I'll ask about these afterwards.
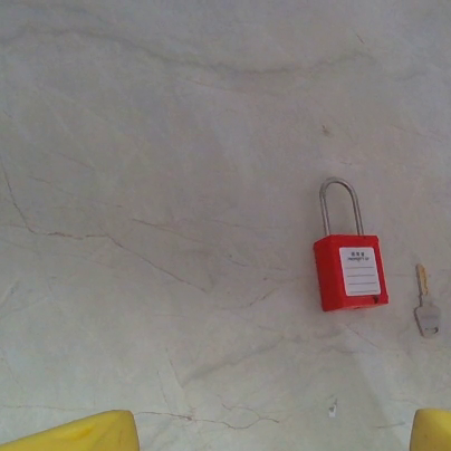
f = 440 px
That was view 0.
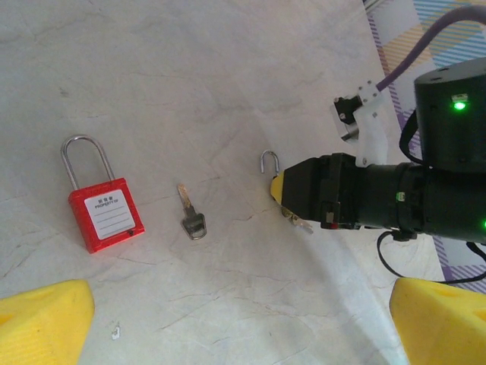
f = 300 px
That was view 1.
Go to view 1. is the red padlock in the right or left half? Left
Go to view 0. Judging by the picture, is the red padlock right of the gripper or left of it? Right
